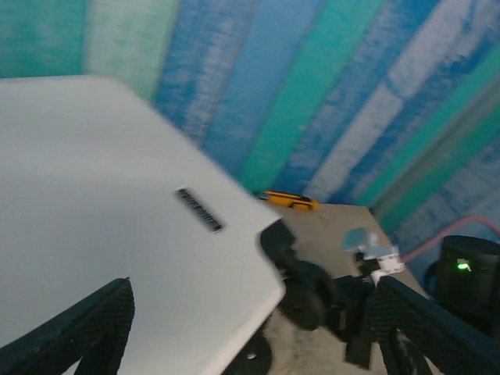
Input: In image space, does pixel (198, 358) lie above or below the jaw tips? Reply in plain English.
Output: In the picture, pixel (198, 358) is below the jaw tips.
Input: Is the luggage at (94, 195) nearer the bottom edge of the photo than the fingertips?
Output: No.
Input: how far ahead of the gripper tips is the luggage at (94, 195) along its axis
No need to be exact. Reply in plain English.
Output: Roughly 143 mm.
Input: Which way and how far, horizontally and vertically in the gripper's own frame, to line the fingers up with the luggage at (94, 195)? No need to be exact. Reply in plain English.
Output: Move 127 mm left and 43 mm down.
